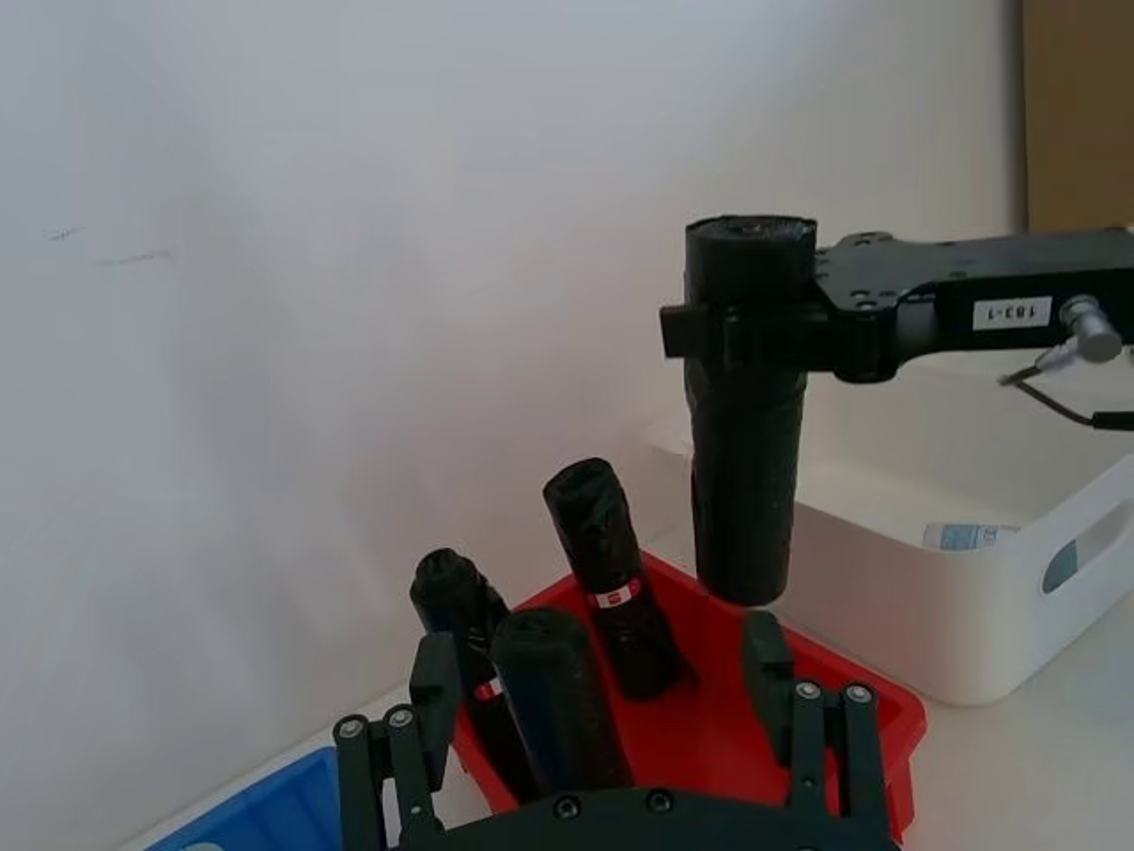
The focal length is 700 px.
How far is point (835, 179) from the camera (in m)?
0.678
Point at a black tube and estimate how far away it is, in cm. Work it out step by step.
Pixel: (544, 660)
Edges: (516, 718), (603, 688)
Apparent span = sqrt((603 - 516)^2 + (718 - 688)^2) = 92 px
Actual span: about 3.7 cm
Depth = focal length * actual span / apparent span = 700 * 3.7 / 92 = 28.2 cm
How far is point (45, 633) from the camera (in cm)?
41.8
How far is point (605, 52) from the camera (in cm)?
54.1
